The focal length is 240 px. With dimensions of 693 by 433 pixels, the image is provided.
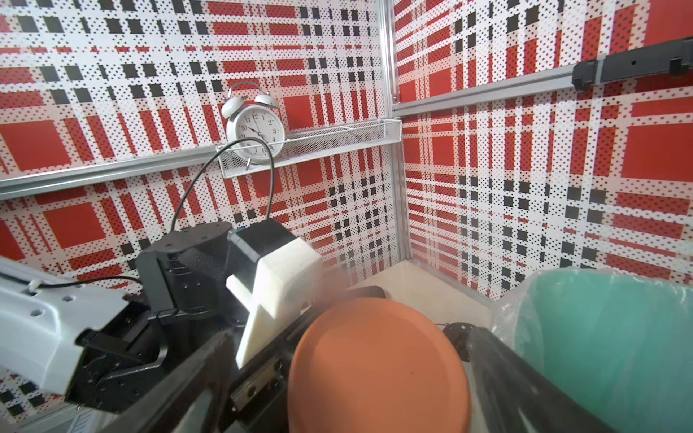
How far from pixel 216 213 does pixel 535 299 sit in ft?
2.000

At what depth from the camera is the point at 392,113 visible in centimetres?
72.4

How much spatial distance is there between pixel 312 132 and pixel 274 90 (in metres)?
0.124

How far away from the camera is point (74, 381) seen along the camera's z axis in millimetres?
180

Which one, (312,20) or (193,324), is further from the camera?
(312,20)

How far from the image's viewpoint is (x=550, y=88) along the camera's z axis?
38.2 centimetres

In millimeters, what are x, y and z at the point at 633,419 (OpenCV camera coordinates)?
(291, 197, 248)

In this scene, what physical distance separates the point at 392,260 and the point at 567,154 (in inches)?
22.48

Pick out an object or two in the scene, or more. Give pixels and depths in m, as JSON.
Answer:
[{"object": "lid", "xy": [379, 367], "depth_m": 0.118}]

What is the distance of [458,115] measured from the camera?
1.857 ft

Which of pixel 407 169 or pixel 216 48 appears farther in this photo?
pixel 407 169

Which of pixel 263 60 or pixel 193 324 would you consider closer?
pixel 193 324

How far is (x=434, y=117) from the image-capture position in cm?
62.6

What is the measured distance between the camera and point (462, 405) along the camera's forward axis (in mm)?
100

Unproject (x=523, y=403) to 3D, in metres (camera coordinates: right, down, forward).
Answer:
(0.049, 0.050, 0.068)

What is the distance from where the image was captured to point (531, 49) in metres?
0.415

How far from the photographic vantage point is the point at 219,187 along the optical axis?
22.36 inches

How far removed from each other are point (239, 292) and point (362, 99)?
0.658 metres
